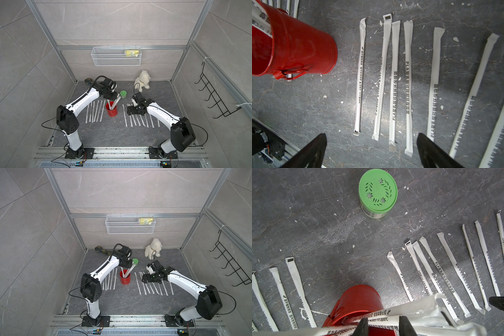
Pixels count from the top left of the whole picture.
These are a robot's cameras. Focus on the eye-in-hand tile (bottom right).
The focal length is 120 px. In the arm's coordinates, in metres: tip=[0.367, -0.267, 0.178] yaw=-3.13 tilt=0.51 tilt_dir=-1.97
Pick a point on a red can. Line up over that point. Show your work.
Red can: pixel (362, 298)
Going straight down, the gripper lands at: (368, 284)
Error right in the image ≈ -0.015 m
Error up in the image ≈ -0.005 m
Image right, in the arm's axes = (cos(yaw), sin(yaw)) = (cos(-3.13), sin(-3.13)) = (-1.000, -0.012)
Image up, in the arm's axes = (-sin(yaw), cos(yaw)) = (0.012, -1.000)
Move = error right × image right + error up × image up = -0.015 × (-1.000, -0.012) + (-0.005) × (0.012, -1.000) = (0.015, 0.005) m
Target = tip + move = (0.367, -0.267) + (0.015, 0.005) = (0.382, -0.262) m
Distance to move = √(0.015² + 0.005²) = 0.016 m
Lined up before moving (within 0.02 m)? 0.016 < 0.02, so yes
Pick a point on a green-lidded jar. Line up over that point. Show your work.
Green-lidded jar: pixel (378, 194)
Going straight down, the gripper lands at: (368, 284)
Error right in the image ≈ 0.014 m
Error up in the image ≈ 0.156 m
Image right, in the arm's axes = (cos(yaw), sin(yaw)) = (cos(-3.13), sin(-3.13)) = (-1.000, -0.012)
Image up, in the arm's axes = (-sin(yaw), cos(yaw)) = (0.012, -1.000)
Move = error right × image right + error up × image up = 0.014 × (-1.000, -0.012) + 0.156 × (0.012, -1.000) = (-0.012, -0.156) m
Target = tip + move = (0.367, -0.267) + (-0.012, -0.156) = (0.355, -0.423) m
Distance to move = √((-0.012)² + (-0.156)²) = 0.156 m
Lined up before moving (within 0.02 m)? 0.156 ≥ 0.02, so no
